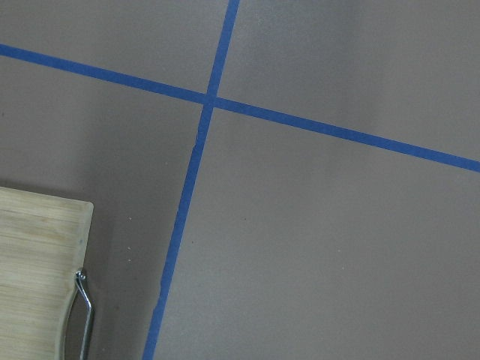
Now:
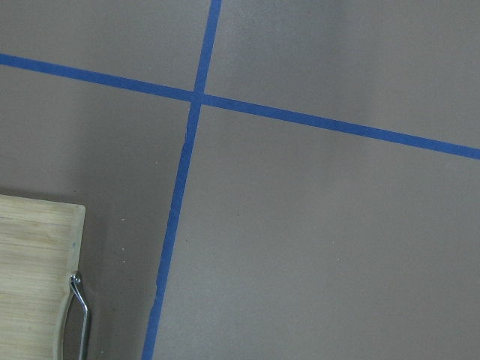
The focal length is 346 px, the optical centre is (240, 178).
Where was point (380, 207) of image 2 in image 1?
[387, 217]
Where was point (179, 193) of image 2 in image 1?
[187, 194]
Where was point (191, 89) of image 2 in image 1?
[204, 92]
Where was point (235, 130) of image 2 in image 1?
[246, 134]
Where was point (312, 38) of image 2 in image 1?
[326, 46]
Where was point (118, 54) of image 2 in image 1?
[132, 53]
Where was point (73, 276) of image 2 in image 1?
[78, 272]
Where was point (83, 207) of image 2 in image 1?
[91, 204]
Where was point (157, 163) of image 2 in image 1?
[167, 163]
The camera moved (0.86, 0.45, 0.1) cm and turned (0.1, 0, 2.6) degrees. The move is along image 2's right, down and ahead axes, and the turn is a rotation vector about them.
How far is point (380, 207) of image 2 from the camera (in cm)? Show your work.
Same point in image 1: (387, 217)
Lens distortion: small
Corrected for the turn = (387, 217) rotated by (-0.1, 0, -2.6) degrees = (389, 211)
Parallax in x = 389 - 380 = 9 px, too small to triangulate
Depth ≈ 35.1 cm
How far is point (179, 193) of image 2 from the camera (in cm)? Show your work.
Same point in image 1: (187, 194)
Lens distortion: small
Corrected for the turn = (187, 194) rotated by (-0.1, 0, -2.6) degrees = (188, 197)
Parallax in x = 188 - 179 = 9 px, too small to triangulate
Depth ≈ 34.0 cm
